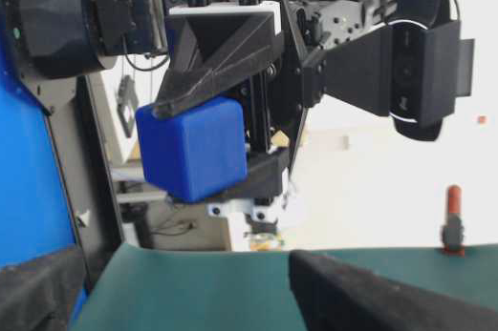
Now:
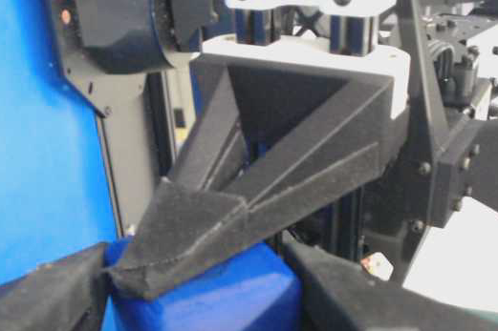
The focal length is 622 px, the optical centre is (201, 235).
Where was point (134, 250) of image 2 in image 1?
[161, 97]
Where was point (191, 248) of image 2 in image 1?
[189, 91]
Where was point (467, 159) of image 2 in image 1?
[320, 67]
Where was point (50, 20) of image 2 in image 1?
[4, 36]
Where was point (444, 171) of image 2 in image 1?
[308, 72]
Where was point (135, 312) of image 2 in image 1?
[165, 125]
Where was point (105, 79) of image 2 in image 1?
[49, 83]
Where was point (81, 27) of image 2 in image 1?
[27, 40]
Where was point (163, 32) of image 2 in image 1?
[95, 40]
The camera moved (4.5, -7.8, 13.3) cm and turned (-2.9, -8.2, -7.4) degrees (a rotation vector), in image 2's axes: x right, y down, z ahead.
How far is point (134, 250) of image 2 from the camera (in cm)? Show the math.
In image 1: (161, 97)
Lens distortion: small
Without the rotation = (161, 97) rotated by (2.9, 8.2, 7.4) degrees = (270, 65)
Disparity in y = 65 - 250 = -185 px
Pixels from centre = 65 - 235 = -170 px
Depth = (focal length * move down - pixels from centre * move ahead) / disparity = (622 * (-7.8) - (-170) * 13.3) / (-185) = (-4851.6 - (-2261)) / (-185) = -2590.6 / (-185) = 14.0 cm
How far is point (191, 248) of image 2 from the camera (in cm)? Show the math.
In image 1: (189, 91)
Lens distortion: small
Without the rotation = (189, 91) rotated by (2.9, 8.2, 7.4) degrees = (300, 61)
Disparity in y = 61 - 248 = -187 px
Pixels from centre = 61 - 235 = -174 px
Depth = (focal length * move down - pixels from centre * move ahead) / disparity = (622 * (-7.8) - (-174) * 13.3) / (-187) = (-4851.6 - (-2314.2)) / (-187) = -2537.4 / (-187) = 13.6 cm
